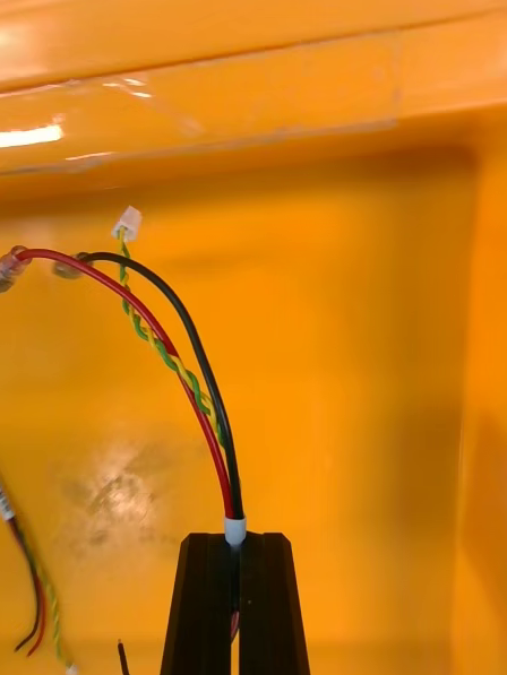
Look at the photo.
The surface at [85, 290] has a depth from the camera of 16.8 cm.
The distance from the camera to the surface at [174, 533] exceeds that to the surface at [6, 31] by 12.2 cm.
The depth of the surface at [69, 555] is 21.5 cm.
